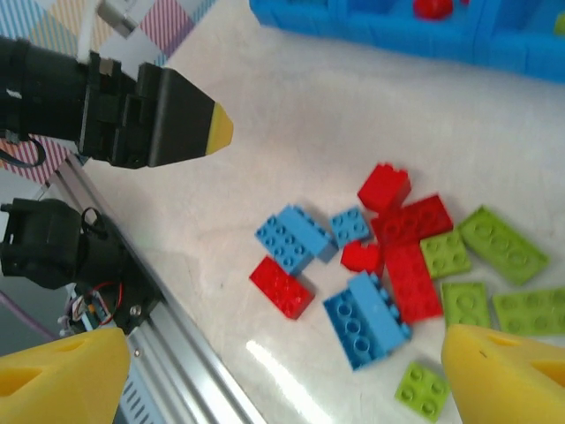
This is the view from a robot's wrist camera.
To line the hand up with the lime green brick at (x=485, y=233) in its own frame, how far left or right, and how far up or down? Shift 16.9 cm to the right and 6.8 cm down.
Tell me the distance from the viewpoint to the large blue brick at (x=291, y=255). Somewhere near 34.8 cm.
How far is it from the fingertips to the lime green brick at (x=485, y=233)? 25.7 cm, roughly.
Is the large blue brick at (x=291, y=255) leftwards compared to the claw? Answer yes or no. no
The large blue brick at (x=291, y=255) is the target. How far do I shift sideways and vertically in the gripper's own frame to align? The in-plane displacement from the gripper axis to the large blue brick at (x=291, y=255) amounts to 1.1 cm to the right and 11.9 cm down.
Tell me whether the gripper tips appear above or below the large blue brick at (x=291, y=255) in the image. In the image, the gripper tips are below the large blue brick at (x=291, y=255).
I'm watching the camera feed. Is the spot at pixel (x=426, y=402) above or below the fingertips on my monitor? In the photo, the spot at pixel (x=426, y=402) is below the fingertips.
